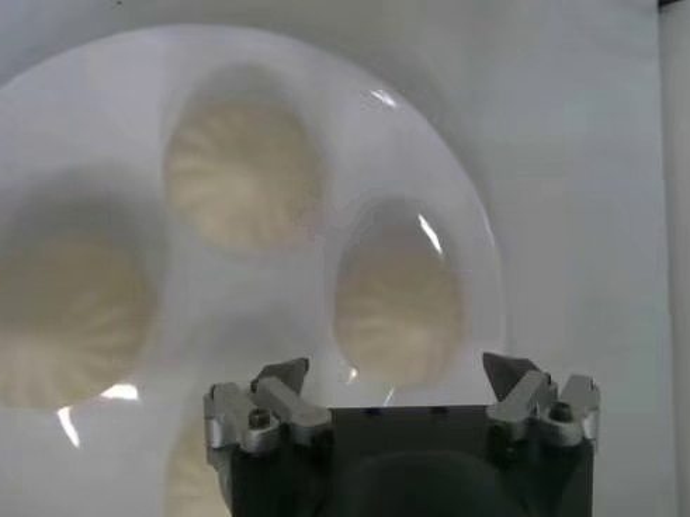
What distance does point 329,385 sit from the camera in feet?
0.929

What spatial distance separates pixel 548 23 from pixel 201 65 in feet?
0.832

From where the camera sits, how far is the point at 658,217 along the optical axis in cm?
35.4

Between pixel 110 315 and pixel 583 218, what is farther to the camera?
pixel 583 218

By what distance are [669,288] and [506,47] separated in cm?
23.4

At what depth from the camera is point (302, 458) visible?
14.2cm

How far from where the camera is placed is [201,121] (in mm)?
266

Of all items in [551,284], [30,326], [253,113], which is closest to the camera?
[30,326]

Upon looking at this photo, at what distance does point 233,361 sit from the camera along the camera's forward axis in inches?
10.70

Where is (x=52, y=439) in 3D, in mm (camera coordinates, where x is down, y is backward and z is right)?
(92, -245, -148)

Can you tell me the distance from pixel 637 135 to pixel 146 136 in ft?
1.163

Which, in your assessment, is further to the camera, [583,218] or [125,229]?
[583,218]

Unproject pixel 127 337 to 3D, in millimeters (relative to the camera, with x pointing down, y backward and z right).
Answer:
(41, -248, -112)

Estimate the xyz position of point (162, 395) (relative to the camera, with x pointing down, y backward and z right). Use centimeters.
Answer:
(7.5, -26.1, -10.0)

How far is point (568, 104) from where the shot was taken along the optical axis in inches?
13.33

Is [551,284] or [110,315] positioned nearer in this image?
[110,315]

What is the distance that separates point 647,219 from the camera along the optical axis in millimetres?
351

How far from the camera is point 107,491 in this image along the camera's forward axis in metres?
0.250

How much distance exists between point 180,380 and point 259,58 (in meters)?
0.186

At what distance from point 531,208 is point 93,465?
0.313m

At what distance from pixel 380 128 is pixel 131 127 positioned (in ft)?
0.458

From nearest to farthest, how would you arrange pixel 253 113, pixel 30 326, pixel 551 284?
pixel 30 326
pixel 253 113
pixel 551 284

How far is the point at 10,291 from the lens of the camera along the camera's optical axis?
23.7 cm
